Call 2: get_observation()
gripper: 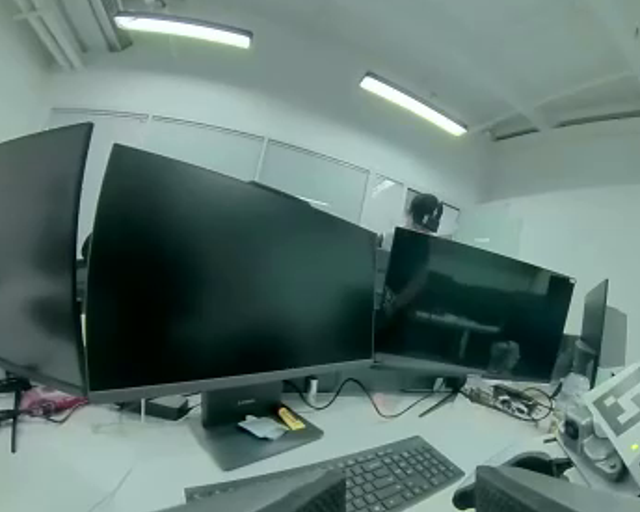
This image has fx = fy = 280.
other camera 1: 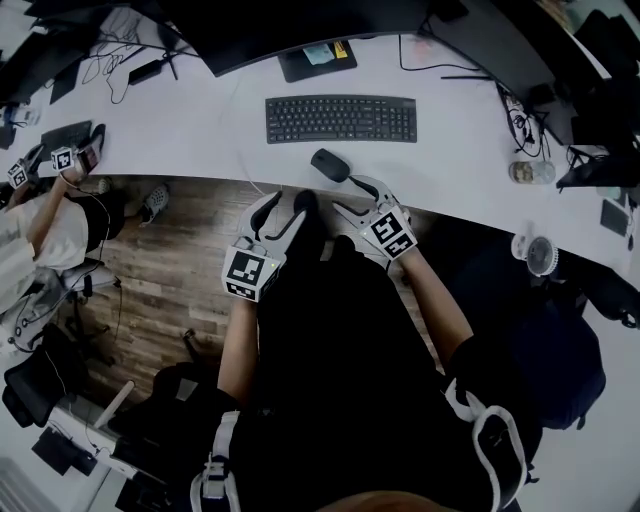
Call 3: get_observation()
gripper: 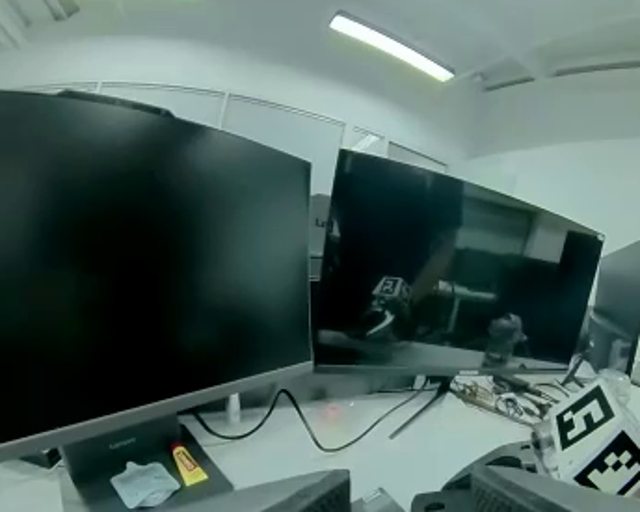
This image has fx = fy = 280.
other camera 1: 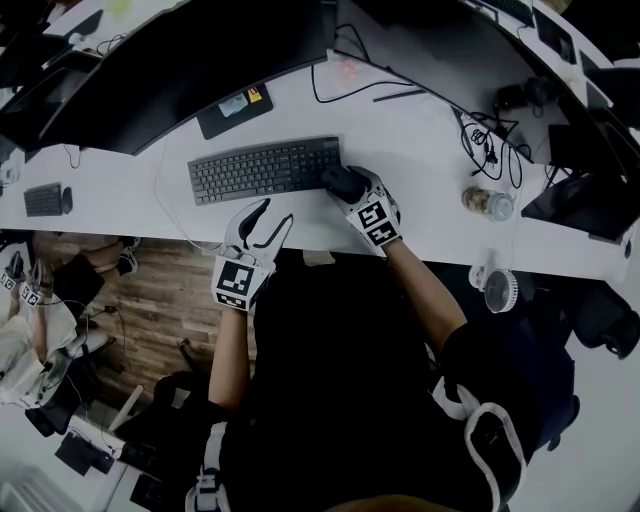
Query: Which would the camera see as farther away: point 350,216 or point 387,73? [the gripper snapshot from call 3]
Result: point 387,73
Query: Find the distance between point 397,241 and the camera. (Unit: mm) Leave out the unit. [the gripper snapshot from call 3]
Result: 452
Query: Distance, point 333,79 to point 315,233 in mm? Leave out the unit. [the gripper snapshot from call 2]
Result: 3488
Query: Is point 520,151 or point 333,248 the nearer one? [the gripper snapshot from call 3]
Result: point 333,248
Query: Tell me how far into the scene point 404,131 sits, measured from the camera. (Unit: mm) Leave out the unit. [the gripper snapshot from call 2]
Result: 3575
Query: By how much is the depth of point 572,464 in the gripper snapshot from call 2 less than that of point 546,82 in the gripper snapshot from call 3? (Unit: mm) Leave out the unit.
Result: 2445
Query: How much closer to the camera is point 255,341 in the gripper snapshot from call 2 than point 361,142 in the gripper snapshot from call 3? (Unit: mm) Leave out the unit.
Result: 2702
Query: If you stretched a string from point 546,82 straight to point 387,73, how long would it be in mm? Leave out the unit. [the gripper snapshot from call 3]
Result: 1883
